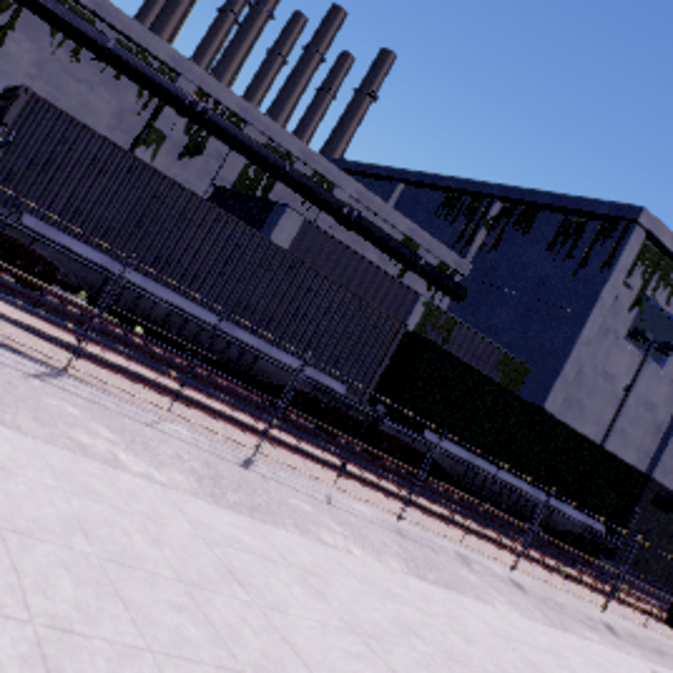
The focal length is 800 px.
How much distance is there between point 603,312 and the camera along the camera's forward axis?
3934 centimetres

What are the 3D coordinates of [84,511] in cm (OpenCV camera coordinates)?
(-232, 155, 758)

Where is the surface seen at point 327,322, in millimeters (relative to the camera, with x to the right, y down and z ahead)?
(-264, -509, 22412)

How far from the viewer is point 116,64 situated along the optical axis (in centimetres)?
3298

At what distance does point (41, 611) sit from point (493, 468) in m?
22.8

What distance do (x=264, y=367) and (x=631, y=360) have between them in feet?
87.3

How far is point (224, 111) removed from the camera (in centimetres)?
3726

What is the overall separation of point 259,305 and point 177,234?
301 centimetres

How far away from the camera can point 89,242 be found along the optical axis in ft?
60.5

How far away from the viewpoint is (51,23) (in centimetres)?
3139

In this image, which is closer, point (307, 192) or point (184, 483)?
point (184, 483)

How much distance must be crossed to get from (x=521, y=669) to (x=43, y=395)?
7495 mm

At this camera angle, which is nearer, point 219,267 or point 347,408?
point 219,267

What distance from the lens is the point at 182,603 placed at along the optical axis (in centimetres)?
684

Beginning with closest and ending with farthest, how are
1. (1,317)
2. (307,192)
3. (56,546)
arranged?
(56,546)
(1,317)
(307,192)

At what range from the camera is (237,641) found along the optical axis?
6.76 meters

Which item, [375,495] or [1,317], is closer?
[1,317]

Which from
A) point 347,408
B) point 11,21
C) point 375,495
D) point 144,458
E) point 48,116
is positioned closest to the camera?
point 144,458

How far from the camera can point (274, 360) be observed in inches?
851

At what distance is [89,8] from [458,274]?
82.3 feet

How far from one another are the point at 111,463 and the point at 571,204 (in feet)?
116

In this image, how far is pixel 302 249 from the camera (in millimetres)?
32368

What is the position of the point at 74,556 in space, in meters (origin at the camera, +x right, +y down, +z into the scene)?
(-2.06, 1.67, 6.52)
